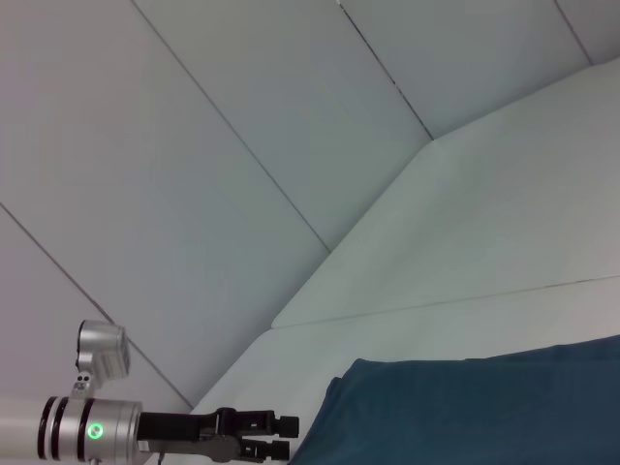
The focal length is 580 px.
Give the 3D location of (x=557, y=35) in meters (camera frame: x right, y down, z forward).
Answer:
(0.411, -0.339, 1.007)

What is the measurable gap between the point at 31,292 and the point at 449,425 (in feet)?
2.20

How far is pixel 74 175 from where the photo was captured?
93.9 centimetres

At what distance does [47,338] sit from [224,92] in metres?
0.53

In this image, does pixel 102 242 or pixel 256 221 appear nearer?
pixel 102 242

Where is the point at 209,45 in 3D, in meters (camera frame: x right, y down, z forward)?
(-0.196, -0.352, 1.095)

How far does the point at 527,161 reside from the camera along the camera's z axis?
0.85 metres

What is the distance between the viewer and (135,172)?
0.99 m

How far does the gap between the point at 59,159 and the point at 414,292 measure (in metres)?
0.59

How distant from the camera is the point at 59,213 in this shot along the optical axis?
0.92 metres

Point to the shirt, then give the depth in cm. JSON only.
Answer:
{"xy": [484, 407], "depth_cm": 46.6}

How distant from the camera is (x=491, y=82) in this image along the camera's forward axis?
3.768ft

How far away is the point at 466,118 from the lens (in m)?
1.24

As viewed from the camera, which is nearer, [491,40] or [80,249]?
[80,249]

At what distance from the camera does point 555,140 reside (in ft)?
2.75

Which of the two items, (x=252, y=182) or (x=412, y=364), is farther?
(x=252, y=182)

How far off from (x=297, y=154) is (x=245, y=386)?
493 mm

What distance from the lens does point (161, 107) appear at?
1.03 m
